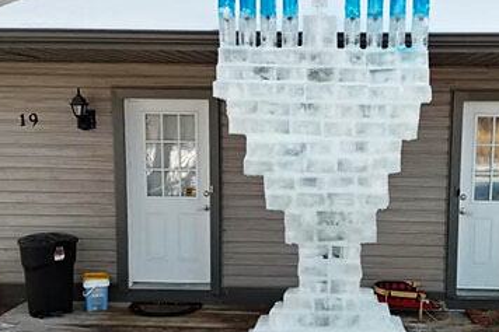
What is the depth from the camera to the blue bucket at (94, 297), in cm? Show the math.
Edges: (96, 287), (96, 311)
Real span across the view ~ 23.3 cm
Span in the image = 311 - 287 = 24 px
Focal length ~ 610 px
Distance = focal length * real span / span in the image = 610 * 23.3 / 24 = 592.2 cm
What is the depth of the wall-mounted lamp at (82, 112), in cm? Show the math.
Edges: (76, 88), (91, 130)
Real span across the view ~ 41.3 cm
Span in the image = sqrt((91 - 76)**2 + (130 - 88)**2) = 45 px
Distance = focal length * real span / span in the image = 610 * 41.3 / 45 = 559.8 cm
